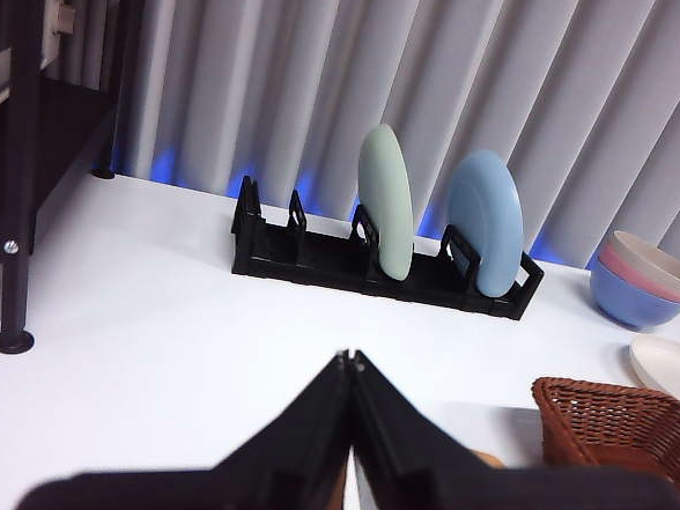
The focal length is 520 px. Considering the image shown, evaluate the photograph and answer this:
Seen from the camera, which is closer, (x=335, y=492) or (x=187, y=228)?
(x=335, y=492)

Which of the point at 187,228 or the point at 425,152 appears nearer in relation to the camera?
the point at 187,228

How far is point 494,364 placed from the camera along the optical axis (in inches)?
24.04

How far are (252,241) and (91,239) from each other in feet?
0.559

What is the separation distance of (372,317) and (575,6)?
0.561 meters

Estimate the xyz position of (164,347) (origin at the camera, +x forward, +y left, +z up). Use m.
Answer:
(0.462, 0.153, -0.081)

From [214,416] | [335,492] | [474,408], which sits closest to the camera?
[335,492]

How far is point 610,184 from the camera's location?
0.952 m

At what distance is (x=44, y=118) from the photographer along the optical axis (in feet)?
1.773

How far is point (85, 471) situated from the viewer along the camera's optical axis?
0.340 meters

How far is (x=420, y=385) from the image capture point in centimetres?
53.1

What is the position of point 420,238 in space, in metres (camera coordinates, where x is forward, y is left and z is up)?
(0.891, -0.137, 0.028)

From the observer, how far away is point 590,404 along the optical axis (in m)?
0.489

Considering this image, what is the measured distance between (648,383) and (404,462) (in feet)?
2.323

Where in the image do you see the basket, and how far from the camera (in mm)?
(625,429), 505 mm

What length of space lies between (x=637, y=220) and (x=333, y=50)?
66.9cm

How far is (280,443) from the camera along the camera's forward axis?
85 mm

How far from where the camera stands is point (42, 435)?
352mm
